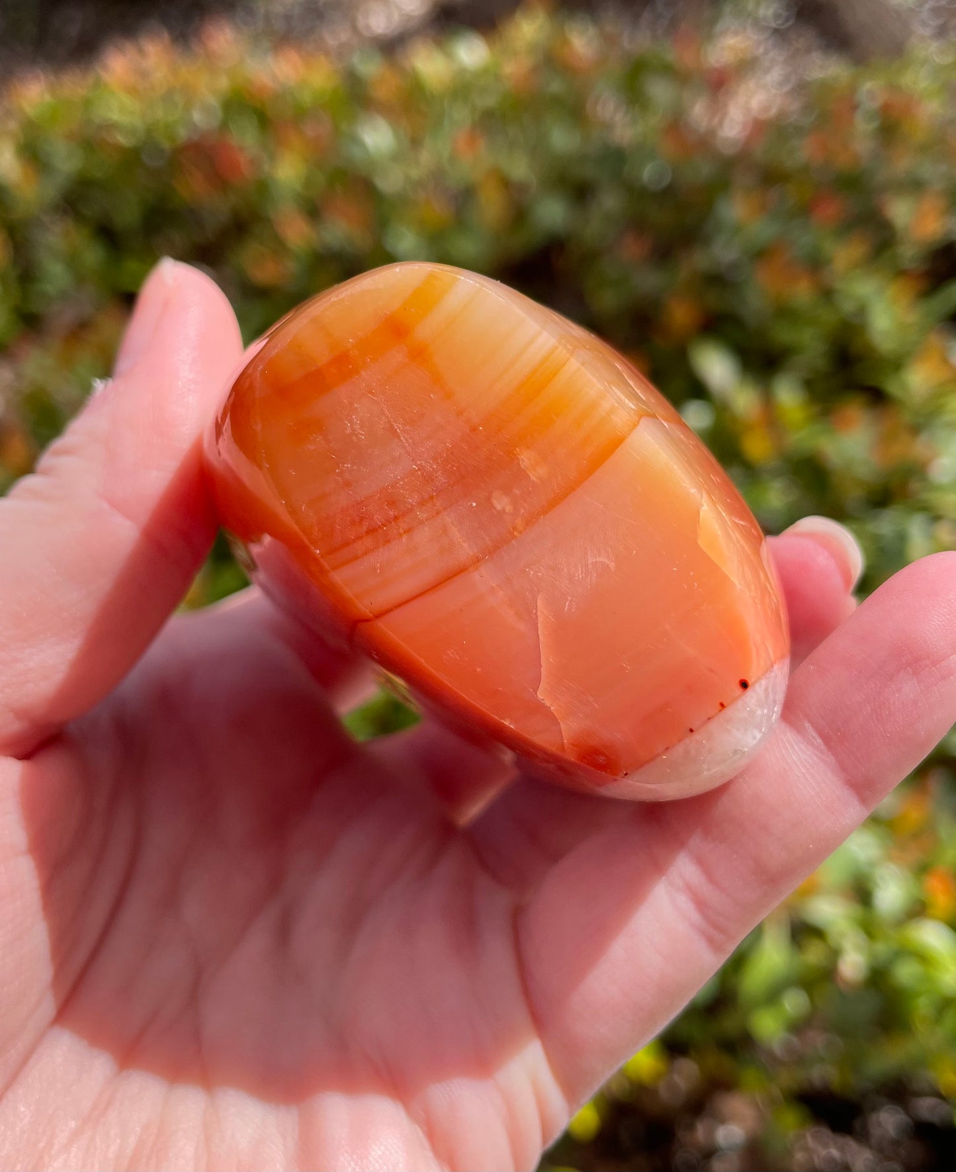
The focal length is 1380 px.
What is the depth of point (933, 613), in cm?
14.5
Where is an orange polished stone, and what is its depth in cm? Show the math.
Position in the image: (509, 527)
Endpoints: (270, 339), (761, 732)
Apparent size = sqrt((761 - 270)^2 + (732 - 339)^2) = 629 px
Real size: about 6.1 cm
Depth = focal length * real size / apparent size = 1380 * 6.1 / 629 = 13.4 cm
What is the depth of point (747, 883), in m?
0.15
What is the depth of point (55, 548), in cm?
14.6
